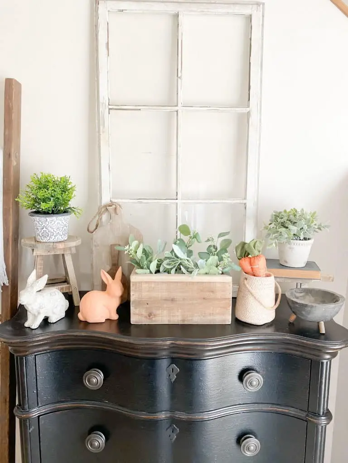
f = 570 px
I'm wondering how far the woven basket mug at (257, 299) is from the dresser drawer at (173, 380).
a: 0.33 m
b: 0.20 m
a

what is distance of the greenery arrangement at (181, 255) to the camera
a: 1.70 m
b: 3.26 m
a

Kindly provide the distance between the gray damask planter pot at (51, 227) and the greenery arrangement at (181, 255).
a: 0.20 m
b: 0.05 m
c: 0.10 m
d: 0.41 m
d

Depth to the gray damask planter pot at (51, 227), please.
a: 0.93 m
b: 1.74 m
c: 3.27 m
b

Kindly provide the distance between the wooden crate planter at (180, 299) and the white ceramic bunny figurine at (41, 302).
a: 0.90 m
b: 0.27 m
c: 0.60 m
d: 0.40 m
d

